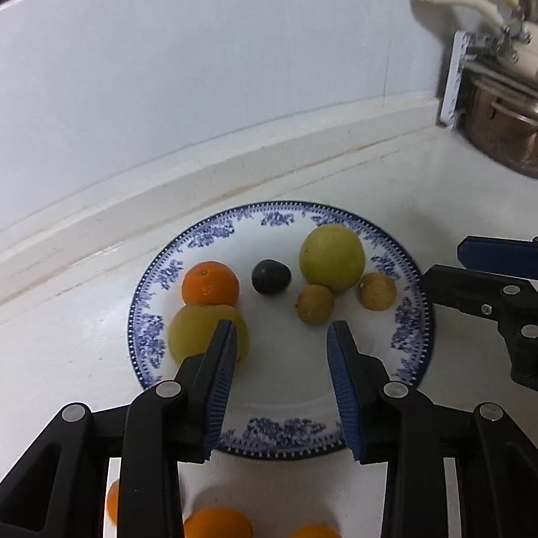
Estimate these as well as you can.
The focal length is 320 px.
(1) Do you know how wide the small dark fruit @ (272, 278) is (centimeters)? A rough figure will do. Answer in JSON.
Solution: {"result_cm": 3}
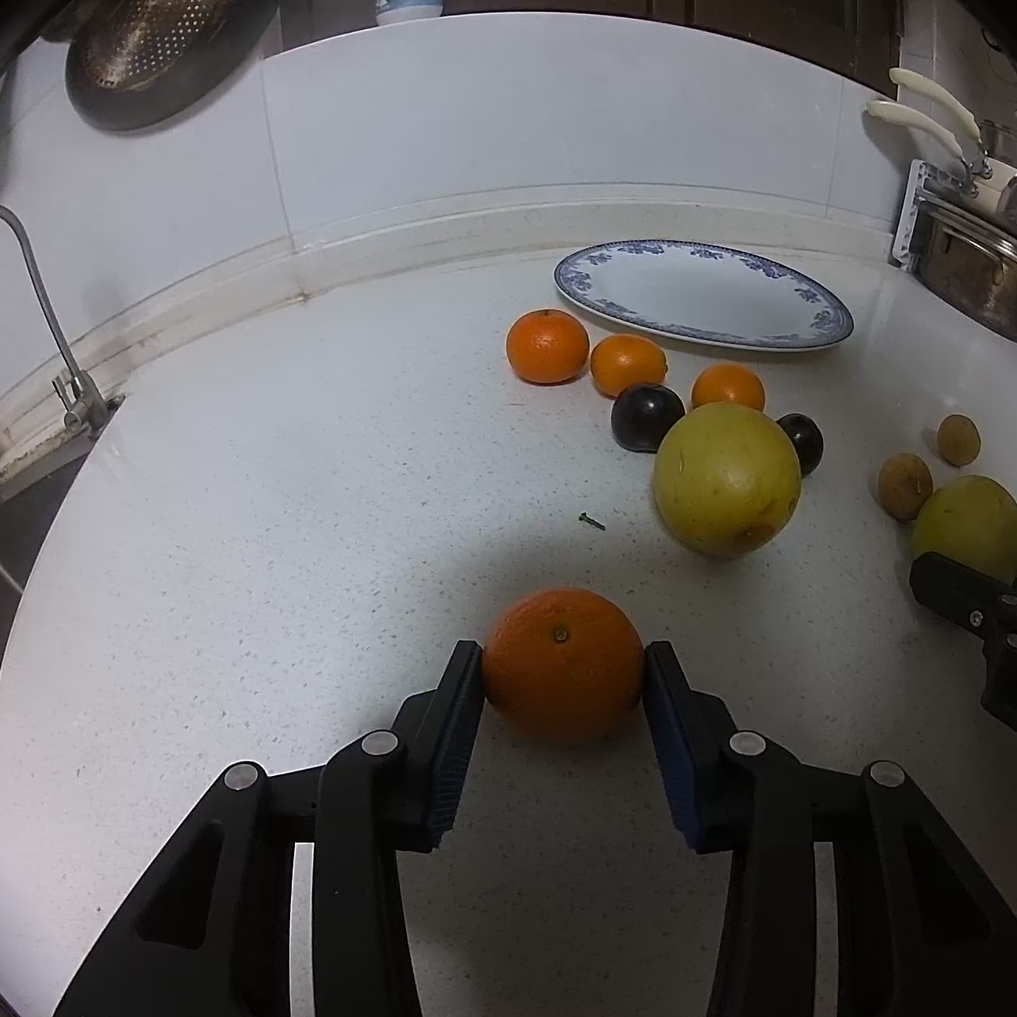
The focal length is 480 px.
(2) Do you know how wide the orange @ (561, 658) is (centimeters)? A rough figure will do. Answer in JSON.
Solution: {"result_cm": 4}
